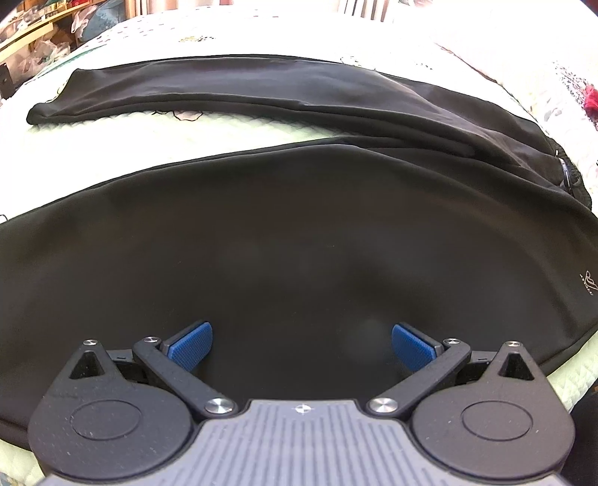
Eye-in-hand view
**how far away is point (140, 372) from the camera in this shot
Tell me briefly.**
The camera is separated from point (140, 372) by 8.2 centimetres.

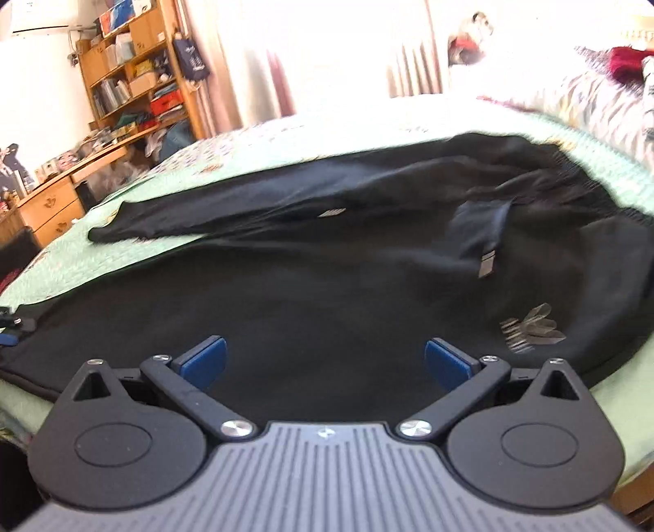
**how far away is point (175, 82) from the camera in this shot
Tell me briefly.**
The camera is separated from point (175, 82) by 177.6 centimetres.

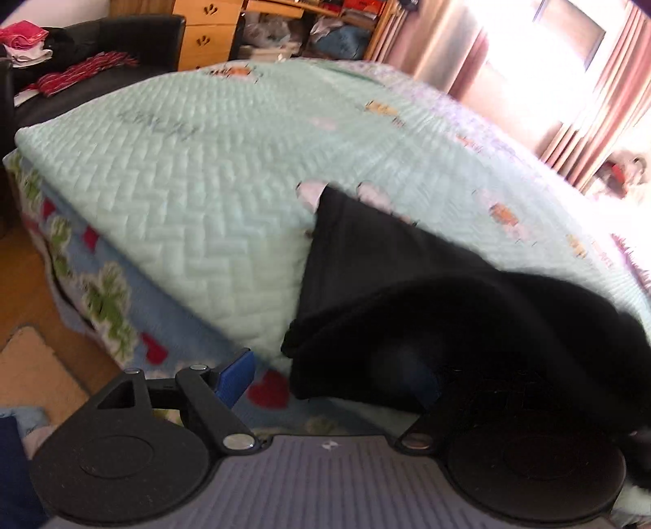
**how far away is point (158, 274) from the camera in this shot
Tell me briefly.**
The camera is separated from point (158, 274) by 17.0 centimetres.

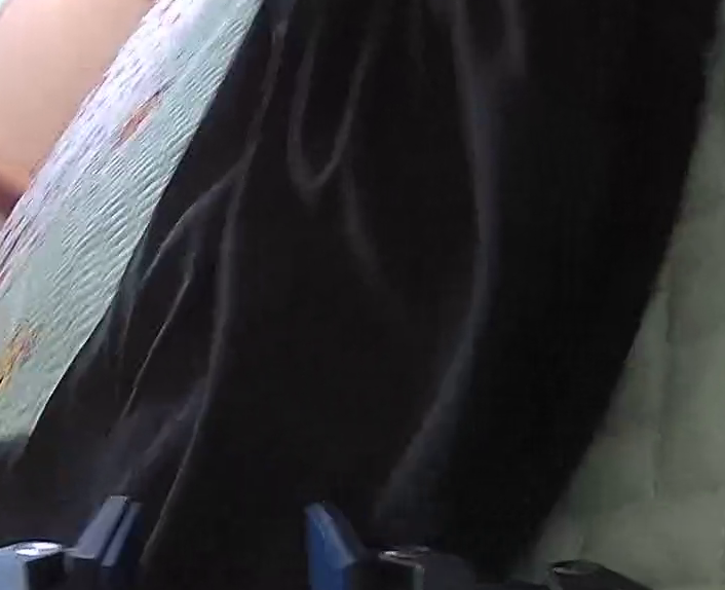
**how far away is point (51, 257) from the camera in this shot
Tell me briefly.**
The camera is separated from point (51, 257) by 68.9 centimetres.

